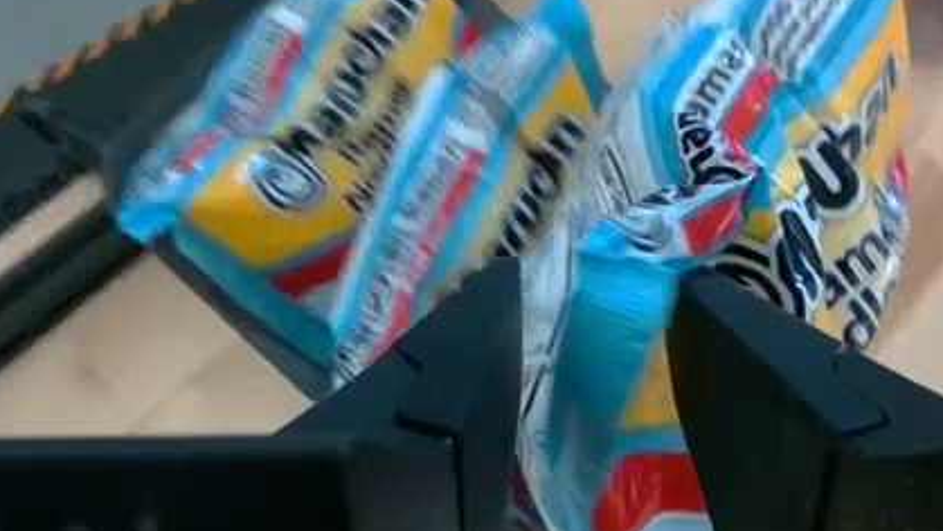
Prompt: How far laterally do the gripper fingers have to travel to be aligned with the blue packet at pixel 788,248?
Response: right: 0.031 m

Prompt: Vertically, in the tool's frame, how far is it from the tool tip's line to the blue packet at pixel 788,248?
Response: up: 0.005 m

